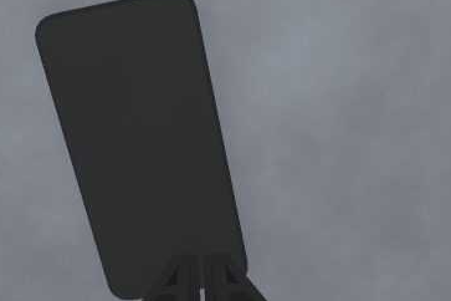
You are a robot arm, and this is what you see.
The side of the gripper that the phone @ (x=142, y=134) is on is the left.
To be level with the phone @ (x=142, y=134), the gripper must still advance 11.0 centimetres.
